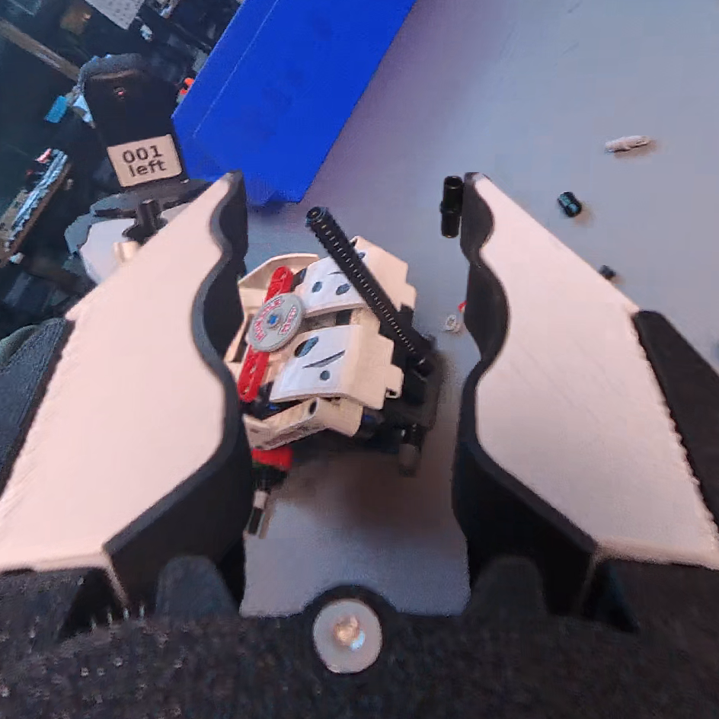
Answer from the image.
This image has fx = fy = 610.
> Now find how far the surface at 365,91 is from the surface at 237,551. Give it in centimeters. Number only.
37
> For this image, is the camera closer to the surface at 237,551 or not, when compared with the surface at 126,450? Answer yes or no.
no
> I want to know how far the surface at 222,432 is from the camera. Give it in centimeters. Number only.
8
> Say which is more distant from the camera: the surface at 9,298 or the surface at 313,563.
surface at 9,298
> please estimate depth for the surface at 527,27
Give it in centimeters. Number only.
32
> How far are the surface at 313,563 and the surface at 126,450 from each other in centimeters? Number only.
22
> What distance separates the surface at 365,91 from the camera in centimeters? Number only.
49
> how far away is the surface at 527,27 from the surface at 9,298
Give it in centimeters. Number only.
407
